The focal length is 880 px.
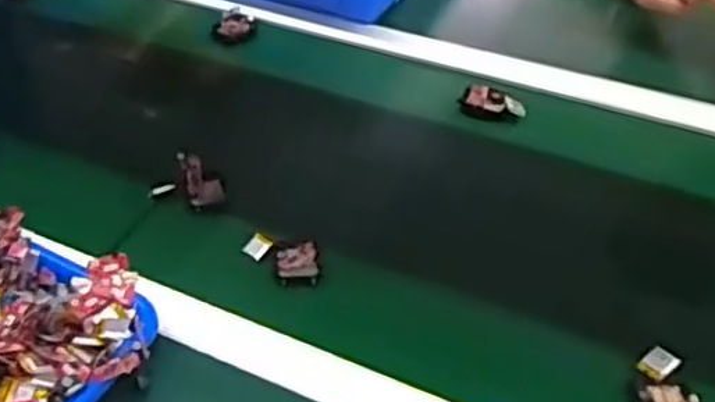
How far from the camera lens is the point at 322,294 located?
657 millimetres

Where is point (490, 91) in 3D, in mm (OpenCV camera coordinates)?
(121, -101, 850)

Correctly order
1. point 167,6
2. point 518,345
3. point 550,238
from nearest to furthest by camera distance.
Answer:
point 518,345, point 550,238, point 167,6

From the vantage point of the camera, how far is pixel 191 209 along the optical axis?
2.342ft

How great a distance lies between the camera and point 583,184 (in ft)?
2.962

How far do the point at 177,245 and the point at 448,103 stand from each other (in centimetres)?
30.5

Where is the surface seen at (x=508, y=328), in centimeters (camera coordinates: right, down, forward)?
(10.6, 9.1, 64.1)

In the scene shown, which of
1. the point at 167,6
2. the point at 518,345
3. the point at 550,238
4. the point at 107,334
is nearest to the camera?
the point at 107,334

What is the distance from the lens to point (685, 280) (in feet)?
4.266

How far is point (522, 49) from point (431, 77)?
164 millimetres

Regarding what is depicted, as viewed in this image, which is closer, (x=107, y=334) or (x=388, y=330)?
(x=107, y=334)

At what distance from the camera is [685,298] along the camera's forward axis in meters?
1.305

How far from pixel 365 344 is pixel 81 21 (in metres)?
0.576

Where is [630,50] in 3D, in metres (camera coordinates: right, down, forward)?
(0.277, -0.153, 0.963)

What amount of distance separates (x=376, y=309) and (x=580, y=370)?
0.479ft

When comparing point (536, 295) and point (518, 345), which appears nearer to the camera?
point (518, 345)

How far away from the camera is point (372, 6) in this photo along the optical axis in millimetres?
943

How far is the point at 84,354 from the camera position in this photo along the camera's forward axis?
55.5 centimetres

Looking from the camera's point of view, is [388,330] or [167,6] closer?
[388,330]

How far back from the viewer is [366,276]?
0.666 metres

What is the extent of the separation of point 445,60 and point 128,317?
43.3cm

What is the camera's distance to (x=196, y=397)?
0.556m

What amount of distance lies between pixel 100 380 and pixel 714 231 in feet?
3.203
